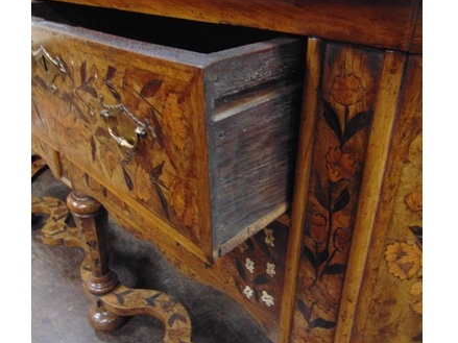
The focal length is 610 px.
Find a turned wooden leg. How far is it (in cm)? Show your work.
Position in the image: (96, 256)
Edges: (85, 196), (109, 329)
Size in the image = √((109 − 85)² + (329 − 196)²) = 135 px
Physical size ≈ 28.4 cm
Depth = focal length × physical size ÷ size in the image = 610 × 28.4 ÷ 135 = 128.3 cm
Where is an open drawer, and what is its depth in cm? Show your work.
Position in the image: (173, 115)
Edges: (31, 35), (290, 181)
Size in the image = √((290 − 31)² + (181 − 35)²) = 297 px
Physical size ≈ 33.5 cm
Depth = focal length × physical size ÷ size in the image = 610 × 33.5 ÷ 297 = 68.8 cm
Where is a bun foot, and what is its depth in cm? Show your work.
Position in the image: (104, 319)
Edges: (88, 314), (122, 324)
Size in the image = √((122 − 88)² + (324 − 314)²) = 35 px
Physical size ≈ 7.7 cm
Depth = focal length × physical size ÷ size in the image = 610 × 7.7 ÷ 35 = 134.2 cm
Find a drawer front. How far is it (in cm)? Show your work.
Position in the image: (128, 114)
Edges: (37, 20), (210, 251)
Size in the image = √((210 − 37)² + (251 − 20)²) = 289 px
Physical size ≈ 33.7 cm
Depth = focal length × physical size ÷ size in the image = 610 × 33.7 ÷ 289 = 71.1 cm
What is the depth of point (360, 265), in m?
0.706
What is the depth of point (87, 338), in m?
1.310
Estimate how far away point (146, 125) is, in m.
0.686
